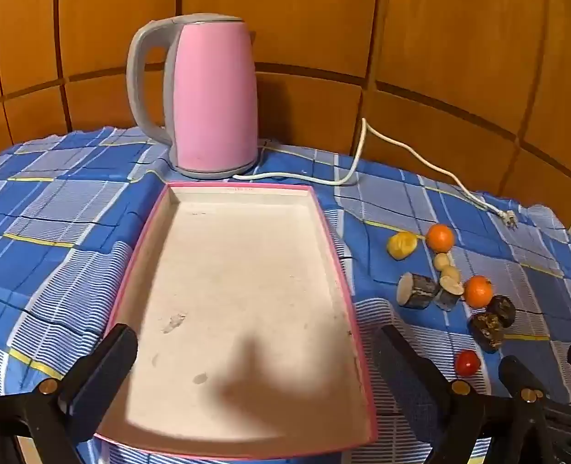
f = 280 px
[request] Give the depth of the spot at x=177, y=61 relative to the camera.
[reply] 302 mm
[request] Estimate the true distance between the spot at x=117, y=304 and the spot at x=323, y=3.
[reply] 546 mm
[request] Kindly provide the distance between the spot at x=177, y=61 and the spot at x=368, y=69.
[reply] 345 mm
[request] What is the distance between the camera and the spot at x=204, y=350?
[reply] 200 mm
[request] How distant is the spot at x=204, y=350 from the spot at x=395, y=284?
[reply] 208 mm
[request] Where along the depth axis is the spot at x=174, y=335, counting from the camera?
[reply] 205 mm
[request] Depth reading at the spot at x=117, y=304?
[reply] 187 mm
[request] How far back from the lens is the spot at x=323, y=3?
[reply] 382 mm
